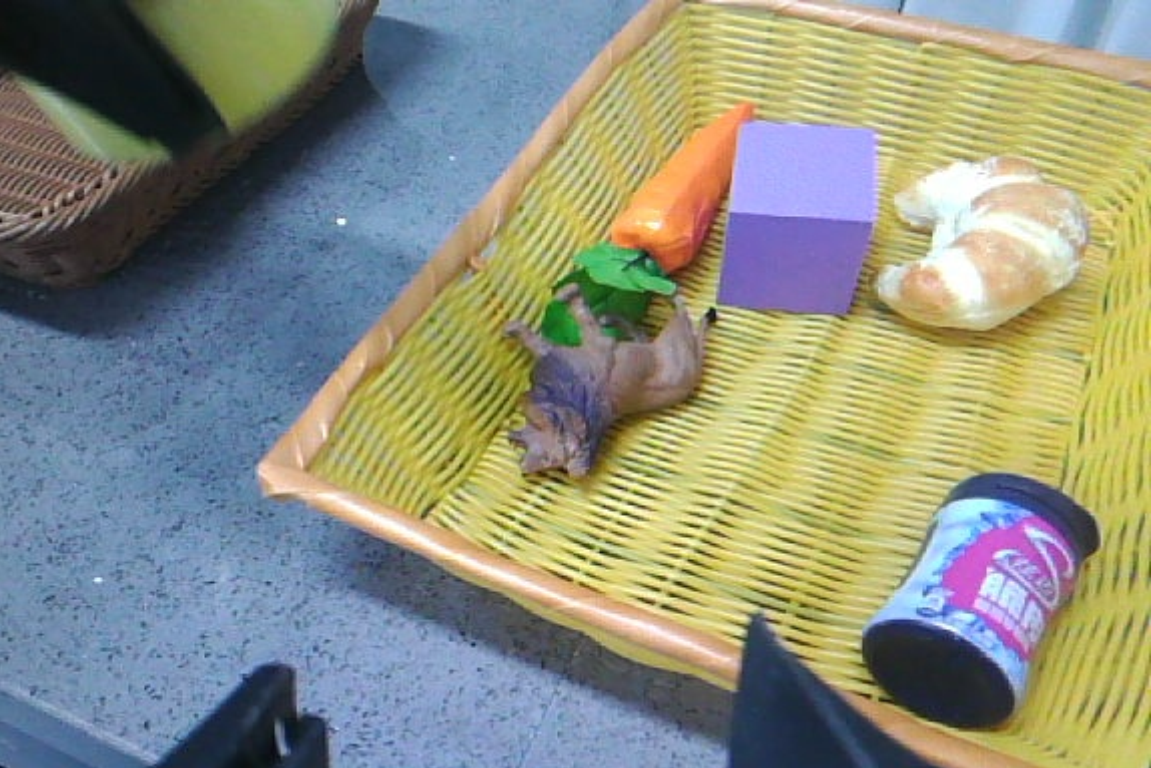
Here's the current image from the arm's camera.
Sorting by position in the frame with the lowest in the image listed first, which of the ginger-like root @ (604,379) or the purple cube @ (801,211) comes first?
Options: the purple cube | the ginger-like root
the ginger-like root
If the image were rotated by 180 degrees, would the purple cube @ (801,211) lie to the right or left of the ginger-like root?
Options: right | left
left
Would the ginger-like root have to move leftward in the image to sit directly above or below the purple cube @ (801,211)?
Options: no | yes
no
